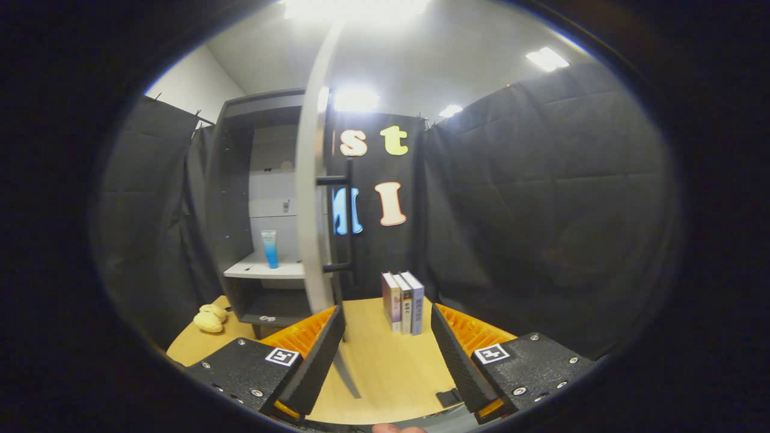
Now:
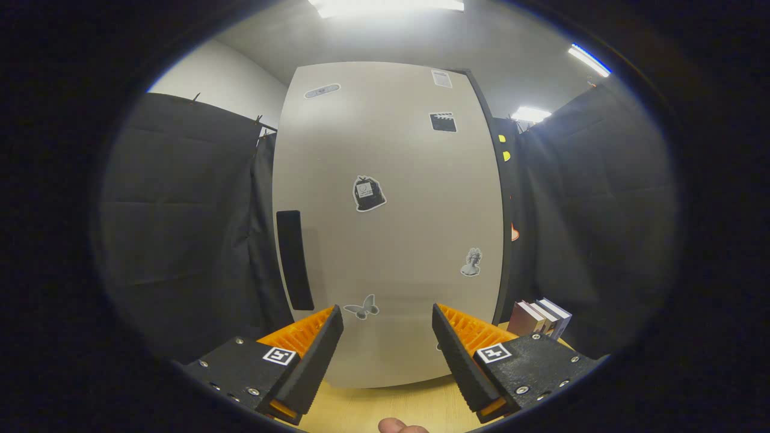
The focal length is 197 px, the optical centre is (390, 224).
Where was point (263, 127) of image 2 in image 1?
[200, 121]
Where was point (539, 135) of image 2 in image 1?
[438, 131]
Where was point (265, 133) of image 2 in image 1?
[201, 126]
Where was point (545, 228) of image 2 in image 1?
[433, 215]
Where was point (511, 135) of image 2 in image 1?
[415, 131]
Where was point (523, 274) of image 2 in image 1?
[408, 255]
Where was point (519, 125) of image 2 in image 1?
[427, 122]
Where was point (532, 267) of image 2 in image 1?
[422, 249]
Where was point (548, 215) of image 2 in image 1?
[436, 203]
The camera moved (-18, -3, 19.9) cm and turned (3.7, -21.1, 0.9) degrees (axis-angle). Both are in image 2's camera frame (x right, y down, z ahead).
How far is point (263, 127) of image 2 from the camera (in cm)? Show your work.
In image 1: (200, 121)
Lens distortion: too large to triangulate
Depth by eye ~ 103.9 cm
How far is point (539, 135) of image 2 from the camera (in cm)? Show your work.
In image 1: (438, 131)
Lens distortion: too large to triangulate
Depth by eye ~ 82.7 cm
